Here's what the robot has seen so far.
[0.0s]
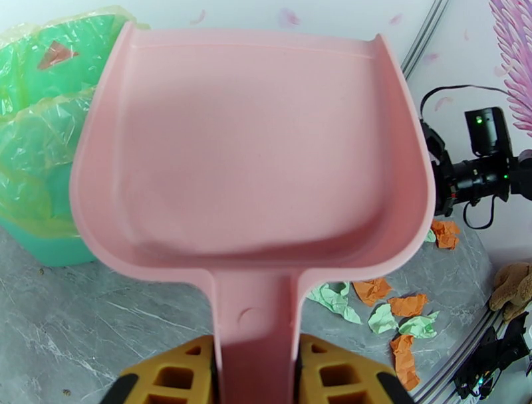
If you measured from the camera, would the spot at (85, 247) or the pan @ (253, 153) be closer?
The pan @ (253, 153)
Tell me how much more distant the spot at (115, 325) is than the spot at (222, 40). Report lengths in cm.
17.0 cm
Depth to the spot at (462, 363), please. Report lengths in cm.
36.2 cm
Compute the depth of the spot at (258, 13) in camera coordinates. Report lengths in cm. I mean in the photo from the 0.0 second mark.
46.3 cm
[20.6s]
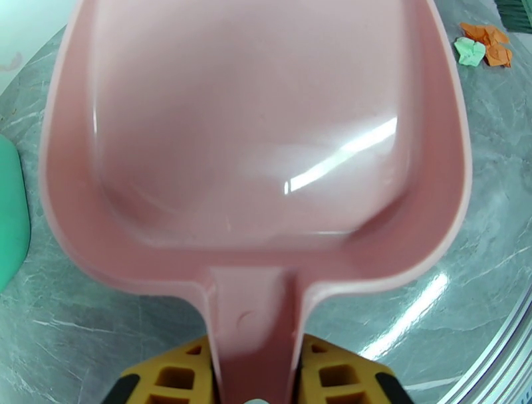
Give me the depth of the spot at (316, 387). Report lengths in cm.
5.9 cm
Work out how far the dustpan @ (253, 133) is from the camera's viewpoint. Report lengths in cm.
8.9 cm
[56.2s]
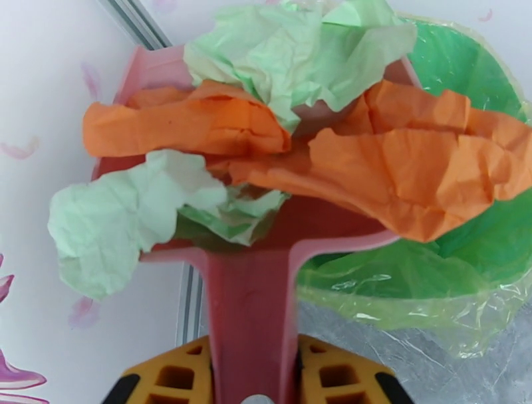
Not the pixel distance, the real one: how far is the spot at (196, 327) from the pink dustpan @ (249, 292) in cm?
38.7 cm
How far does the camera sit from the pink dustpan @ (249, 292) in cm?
6.8 cm
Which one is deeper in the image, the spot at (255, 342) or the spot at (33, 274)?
The spot at (33, 274)
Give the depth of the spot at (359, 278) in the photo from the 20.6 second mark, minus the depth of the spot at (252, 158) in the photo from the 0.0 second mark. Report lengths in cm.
-5.4 cm
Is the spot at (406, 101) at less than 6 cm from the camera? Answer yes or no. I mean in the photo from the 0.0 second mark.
No
